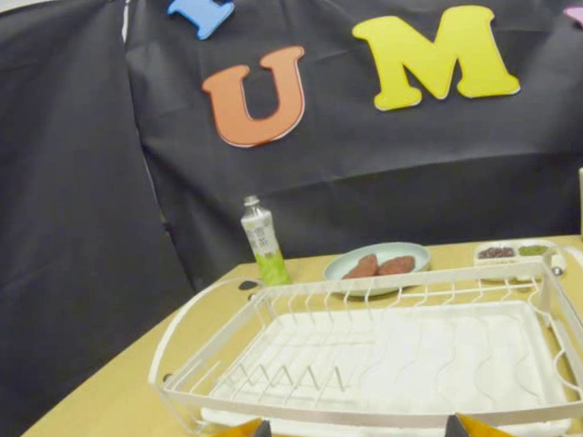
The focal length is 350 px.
- Which sits closer to the camera, the pale blue dish located at (413, 249) or the small white tray located at (516, 252), in this frame?
- The small white tray is nearer the lens.
- distance from the small white tray located at (516, 252) to the pale blue dish located at (413, 249)? Round it.
- They're about 21 centimeters apart.
- How far away from the viewer does the slim bottle located at (265, 240) sit? Round it.
- It's about 64 centimeters away.
- How far does the point at (465, 408) lie from the point of view of this shot? Round it.
- I'd estimate 22 centimeters.
